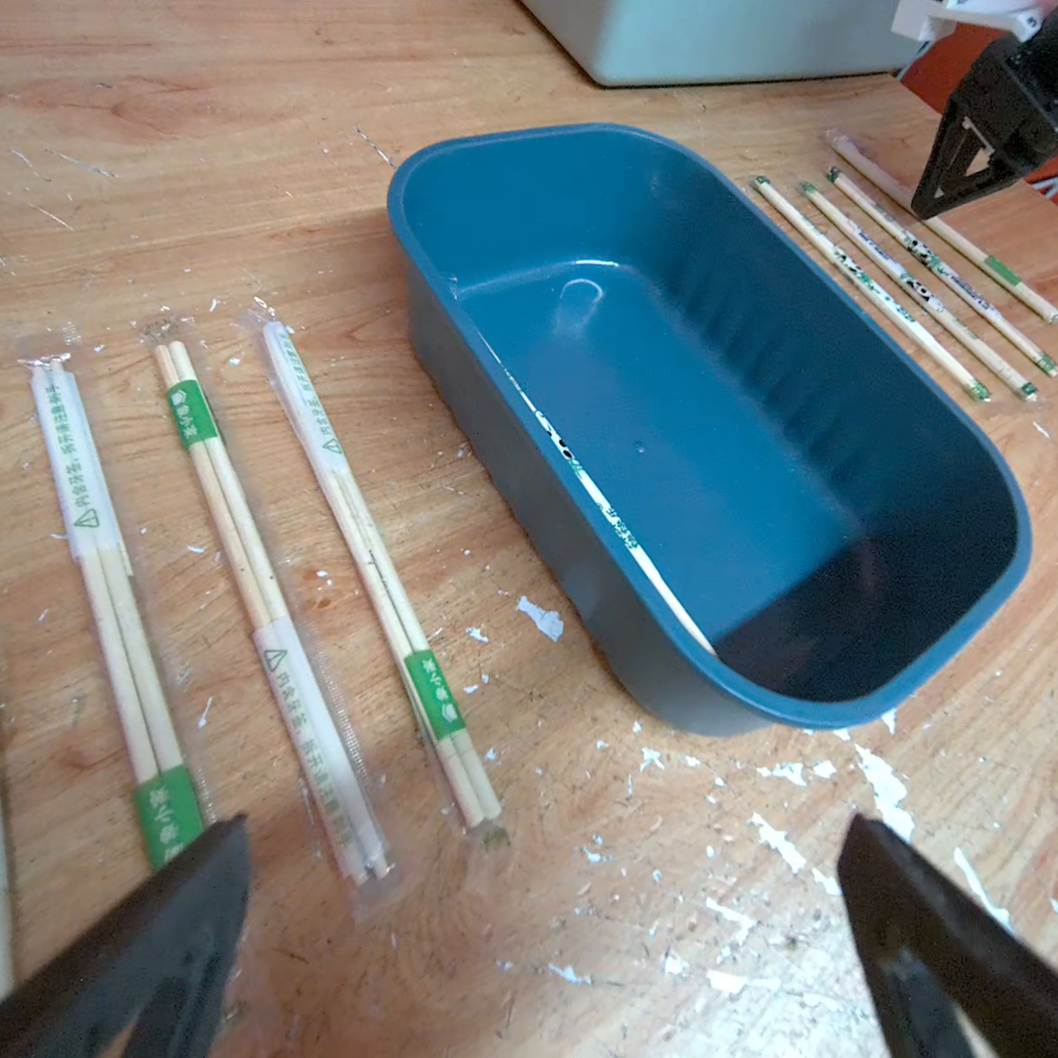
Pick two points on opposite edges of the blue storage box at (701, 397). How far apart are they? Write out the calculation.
True size ≈ 25.2 cm
Endpoints: (532, 130), (897, 705)
Size in the image = √((897 − 532)² + (705 − 130)²) = 681 px
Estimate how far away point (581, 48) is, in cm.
42.4
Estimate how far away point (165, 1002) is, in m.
0.082
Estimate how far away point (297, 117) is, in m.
0.331
